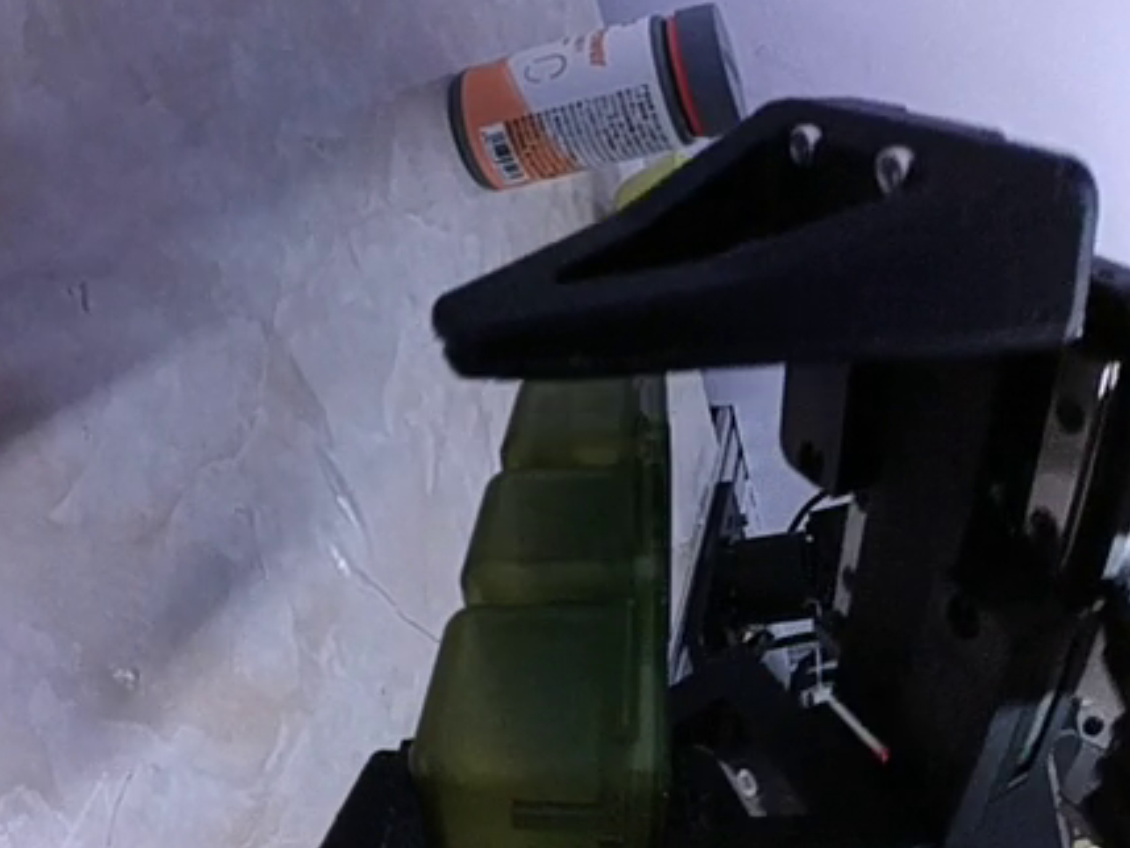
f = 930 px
Q: Is the pill bottle's width under 20 mm? (yes/no)
A: No
Q: camera to the pill bottle distance pls
A: About 330 mm
Q: how long is the pill bottle
A: About 109 mm
